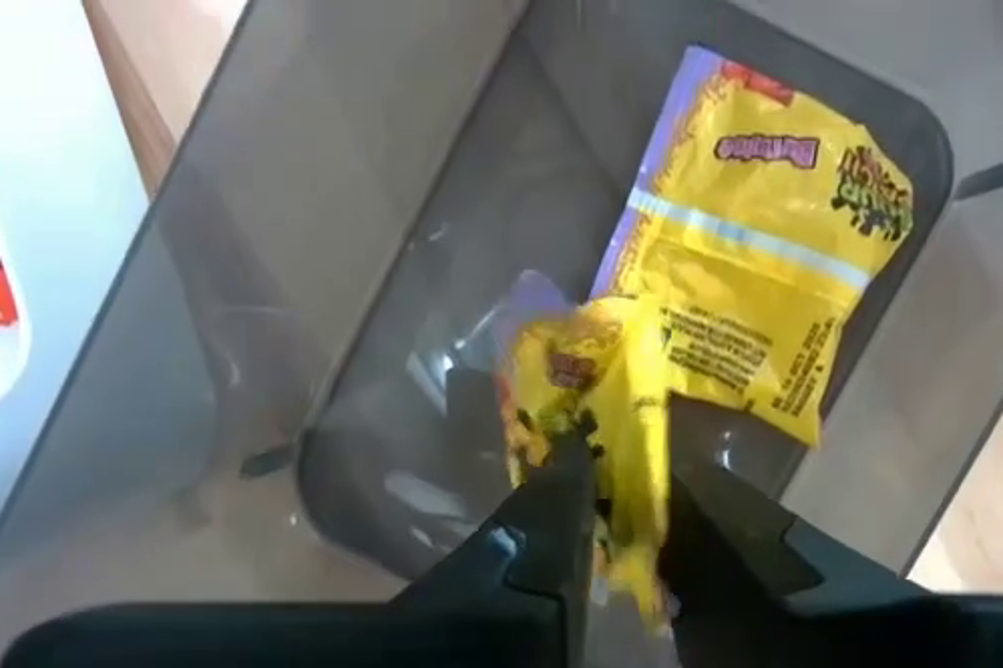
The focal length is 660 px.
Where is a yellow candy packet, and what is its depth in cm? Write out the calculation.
Position in the image: (768, 214)
Endpoints: (688, 394), (815, 101)
Apparent span = √((815 − 688)² + (394 − 101)²) = 319 px
True span ≈ 7.6 cm
Distance from the camera = focal length × true span ÷ apparent span = 660 × 7.6 ÷ 319 = 15.7 cm
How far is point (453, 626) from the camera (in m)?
0.034
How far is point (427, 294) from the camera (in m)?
0.178
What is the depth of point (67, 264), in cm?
14.0
